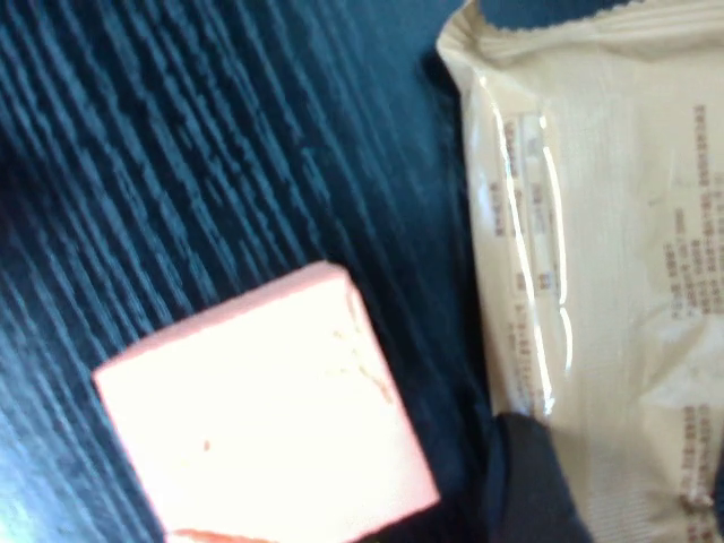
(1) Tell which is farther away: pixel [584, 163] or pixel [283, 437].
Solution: pixel [584, 163]
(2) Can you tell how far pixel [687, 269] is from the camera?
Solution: 13.5 cm
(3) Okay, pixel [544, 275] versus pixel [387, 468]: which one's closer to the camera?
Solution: pixel [387, 468]
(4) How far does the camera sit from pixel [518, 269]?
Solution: 12.9 cm
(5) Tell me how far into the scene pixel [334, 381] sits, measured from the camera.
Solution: 9.2 cm
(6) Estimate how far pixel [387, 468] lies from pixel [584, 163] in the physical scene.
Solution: 7.0 cm
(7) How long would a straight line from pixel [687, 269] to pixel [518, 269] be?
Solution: 3.4 cm
